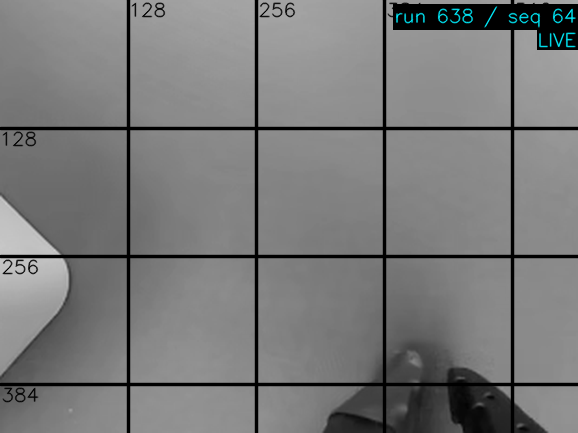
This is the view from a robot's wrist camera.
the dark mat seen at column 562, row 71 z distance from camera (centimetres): 12.3
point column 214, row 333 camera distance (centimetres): 14.0
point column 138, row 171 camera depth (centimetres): 15.0
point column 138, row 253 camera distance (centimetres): 14.8
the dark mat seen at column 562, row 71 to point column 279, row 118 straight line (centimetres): 8.6
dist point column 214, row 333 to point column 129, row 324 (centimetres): 2.6
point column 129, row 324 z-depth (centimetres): 14.7
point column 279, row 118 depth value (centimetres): 14.1
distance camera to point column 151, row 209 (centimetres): 14.8
